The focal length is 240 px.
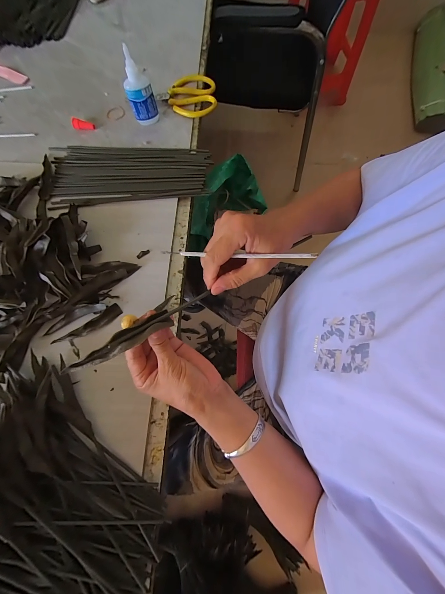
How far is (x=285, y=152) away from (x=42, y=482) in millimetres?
1777

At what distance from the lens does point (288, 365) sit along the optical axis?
30.0cm

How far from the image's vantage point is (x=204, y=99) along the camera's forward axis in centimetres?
50.4

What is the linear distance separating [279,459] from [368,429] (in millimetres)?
149

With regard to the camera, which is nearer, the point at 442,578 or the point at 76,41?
the point at 442,578

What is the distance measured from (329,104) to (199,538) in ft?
7.274

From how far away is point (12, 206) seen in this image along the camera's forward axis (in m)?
0.417

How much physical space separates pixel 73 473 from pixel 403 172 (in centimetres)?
54.1

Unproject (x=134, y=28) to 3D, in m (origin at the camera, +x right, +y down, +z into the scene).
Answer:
(-0.219, -0.666, 0.586)

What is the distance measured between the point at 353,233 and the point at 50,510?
49.5 centimetres

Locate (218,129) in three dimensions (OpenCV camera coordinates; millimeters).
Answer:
(-24, -930, 1316)

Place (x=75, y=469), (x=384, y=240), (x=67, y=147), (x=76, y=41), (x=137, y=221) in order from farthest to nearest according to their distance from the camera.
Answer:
(x=76, y=41) > (x=67, y=147) > (x=137, y=221) > (x=75, y=469) > (x=384, y=240)

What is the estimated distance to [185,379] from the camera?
0.255 meters

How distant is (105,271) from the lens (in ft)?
1.256

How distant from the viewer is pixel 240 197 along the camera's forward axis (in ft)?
2.822

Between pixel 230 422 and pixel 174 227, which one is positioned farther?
pixel 174 227

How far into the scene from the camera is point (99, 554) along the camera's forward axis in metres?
0.277

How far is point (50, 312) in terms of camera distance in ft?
1.206

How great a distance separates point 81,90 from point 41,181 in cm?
25.9

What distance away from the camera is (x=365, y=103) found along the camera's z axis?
1.446 m

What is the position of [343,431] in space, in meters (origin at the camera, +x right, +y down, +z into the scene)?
(0.104, 0.116, 0.204)

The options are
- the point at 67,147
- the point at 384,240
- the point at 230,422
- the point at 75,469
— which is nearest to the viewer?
the point at 384,240
